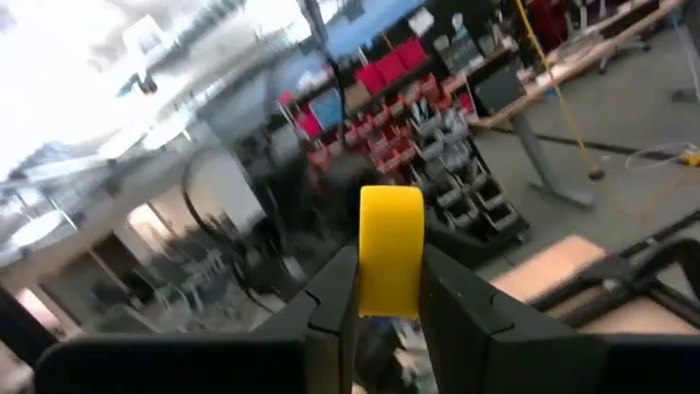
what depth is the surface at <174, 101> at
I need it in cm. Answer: 424.9
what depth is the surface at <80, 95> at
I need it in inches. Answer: 138.2
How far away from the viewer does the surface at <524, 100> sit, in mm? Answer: 1861
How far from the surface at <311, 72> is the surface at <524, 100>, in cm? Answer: 309.8
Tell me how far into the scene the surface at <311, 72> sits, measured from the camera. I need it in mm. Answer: 4405
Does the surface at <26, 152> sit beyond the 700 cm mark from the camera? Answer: no
